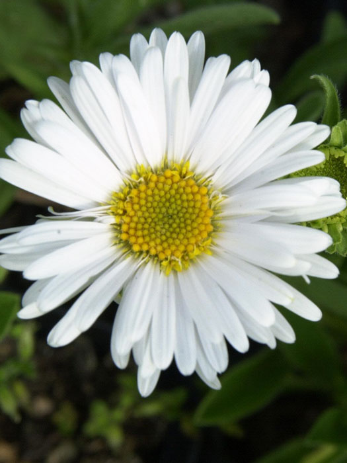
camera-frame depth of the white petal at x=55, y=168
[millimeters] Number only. 105
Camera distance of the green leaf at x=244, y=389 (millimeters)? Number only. 142
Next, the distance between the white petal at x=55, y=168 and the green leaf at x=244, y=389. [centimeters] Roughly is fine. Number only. 6
